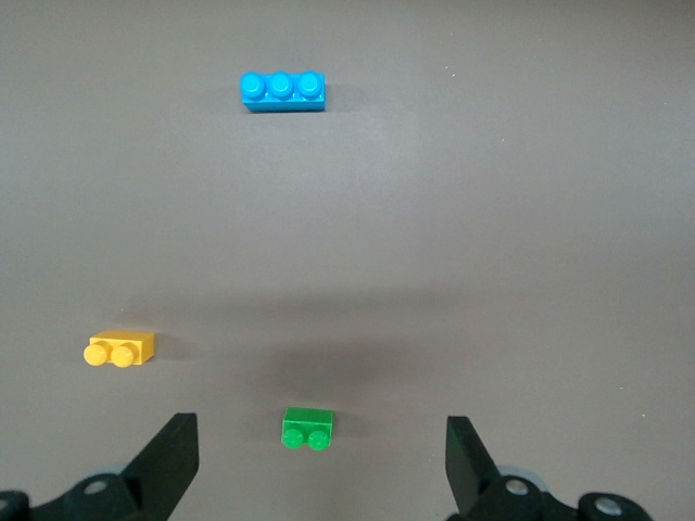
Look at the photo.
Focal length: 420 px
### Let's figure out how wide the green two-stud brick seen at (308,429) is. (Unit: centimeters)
I'd say 6.4cm.

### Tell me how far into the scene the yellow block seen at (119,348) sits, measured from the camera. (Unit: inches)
I'd estimate 19.5in.

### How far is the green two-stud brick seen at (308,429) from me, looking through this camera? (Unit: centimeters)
52.8cm from the camera.

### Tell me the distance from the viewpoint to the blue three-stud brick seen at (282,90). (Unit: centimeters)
46.1cm from the camera.

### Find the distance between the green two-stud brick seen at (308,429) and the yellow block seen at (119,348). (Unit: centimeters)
About 24.7cm, straight-line.

